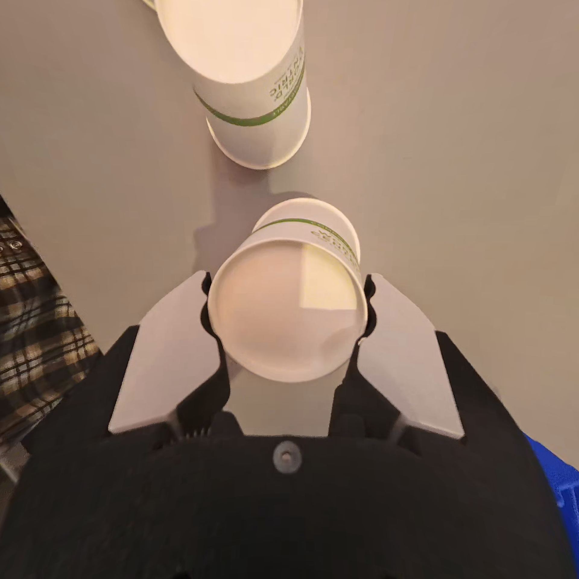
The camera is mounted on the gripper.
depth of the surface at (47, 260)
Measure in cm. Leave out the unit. 24
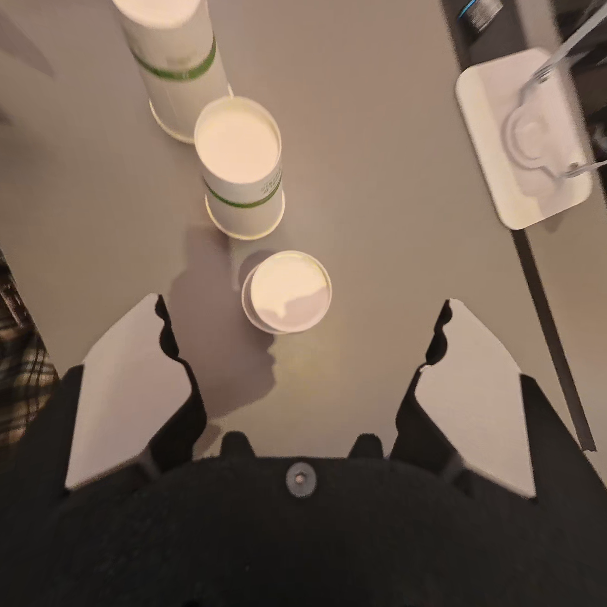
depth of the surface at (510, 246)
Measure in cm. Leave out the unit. 36
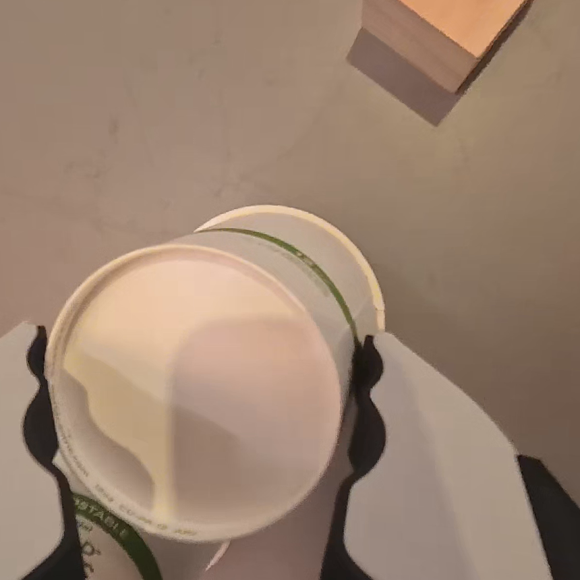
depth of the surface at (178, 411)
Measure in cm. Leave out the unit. 11
